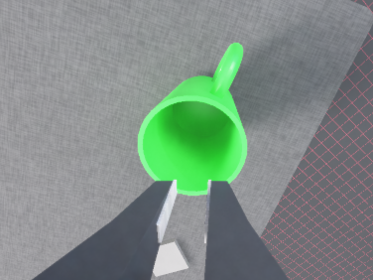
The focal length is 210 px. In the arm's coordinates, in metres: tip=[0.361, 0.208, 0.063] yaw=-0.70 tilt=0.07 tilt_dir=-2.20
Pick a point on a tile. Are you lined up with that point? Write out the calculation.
Tile: pixel (170, 258)
Spot straight below the gripper: (206, 105)
Offset right in the image ≈ -0.053 m
Offset up in the image ≈ -0.216 m
Image right, in the arm's axes = (cos(yaw), sin(yaw)) = (cos(-0.70), sin(-0.70)) = (0.765, -0.644)
Image up, in the arm's axes = (-sin(yaw), cos(yaw)) = (0.644, 0.765)
Move = offset right · image right + offset up · image up = -0.053 · (0.765, -0.644) + (-0.216) · (0.644, 0.765) = (-0.180, -0.131) m
Goal = tip + move = (0.361, 0.208) + (-0.180, -0.131) = (0.181, 0.077) m
Length of the move = √((-0.180)² + (-0.131)²) = 0.223 m
Lined up (within 0.02 m)? 0.223 ≥ 0.02, so no
